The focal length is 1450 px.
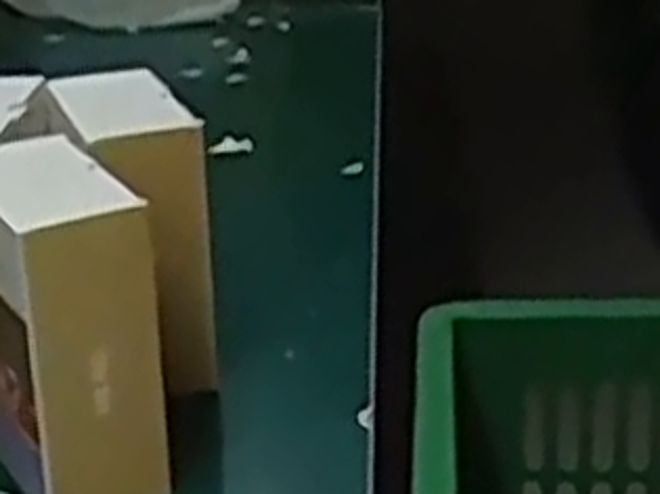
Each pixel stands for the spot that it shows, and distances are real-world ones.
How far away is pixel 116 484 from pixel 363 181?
19.87 inches

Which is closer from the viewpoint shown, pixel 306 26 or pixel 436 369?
pixel 436 369

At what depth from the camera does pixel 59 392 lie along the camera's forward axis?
67.4cm

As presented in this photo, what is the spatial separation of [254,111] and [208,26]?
0.298 meters

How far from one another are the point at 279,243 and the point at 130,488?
1.525ft

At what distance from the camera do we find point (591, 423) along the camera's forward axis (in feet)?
2.524

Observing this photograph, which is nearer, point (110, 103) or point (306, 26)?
point (110, 103)

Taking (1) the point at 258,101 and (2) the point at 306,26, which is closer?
(1) the point at 258,101

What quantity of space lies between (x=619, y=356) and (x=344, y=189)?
42.9 cm

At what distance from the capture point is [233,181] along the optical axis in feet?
3.846

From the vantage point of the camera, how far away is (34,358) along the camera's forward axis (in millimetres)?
669

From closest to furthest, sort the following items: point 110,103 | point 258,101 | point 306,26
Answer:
point 110,103, point 258,101, point 306,26

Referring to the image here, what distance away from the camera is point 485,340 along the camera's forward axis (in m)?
0.753

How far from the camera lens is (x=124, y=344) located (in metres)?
0.687

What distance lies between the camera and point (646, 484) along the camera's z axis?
2.542 ft

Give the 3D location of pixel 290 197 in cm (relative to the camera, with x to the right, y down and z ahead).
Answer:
(-3.3, -4.0, 119.0)

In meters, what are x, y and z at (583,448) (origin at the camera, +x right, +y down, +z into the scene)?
(0.135, 0.108, 0.774)

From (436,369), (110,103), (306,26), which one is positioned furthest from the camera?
(306,26)

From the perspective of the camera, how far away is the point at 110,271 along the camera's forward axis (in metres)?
0.668

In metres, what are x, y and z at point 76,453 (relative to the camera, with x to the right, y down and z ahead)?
(-0.121, 0.099, 0.689)

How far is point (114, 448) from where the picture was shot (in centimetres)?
69.4

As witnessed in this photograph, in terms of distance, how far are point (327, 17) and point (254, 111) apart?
0.324 metres

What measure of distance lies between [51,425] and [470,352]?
0.720ft
